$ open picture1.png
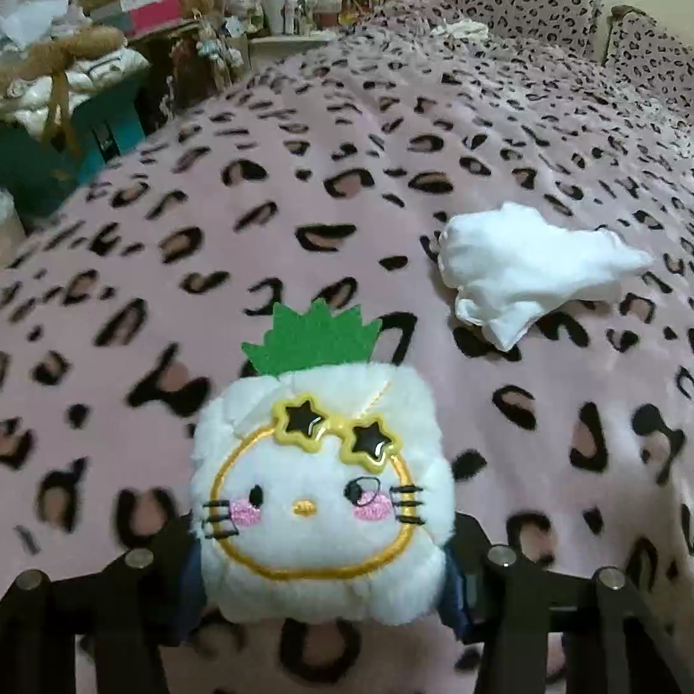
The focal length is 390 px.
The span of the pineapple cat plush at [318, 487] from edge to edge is 6.0 cm.
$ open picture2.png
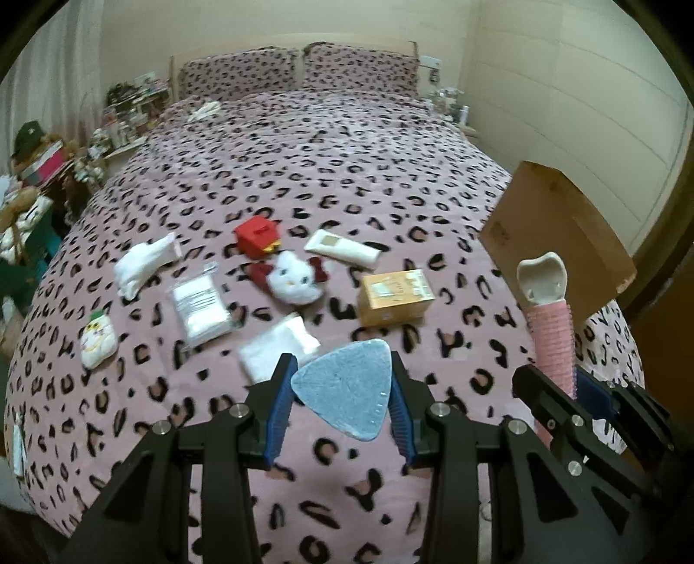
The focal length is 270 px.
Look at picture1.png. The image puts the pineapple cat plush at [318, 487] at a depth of 8.0 cm.
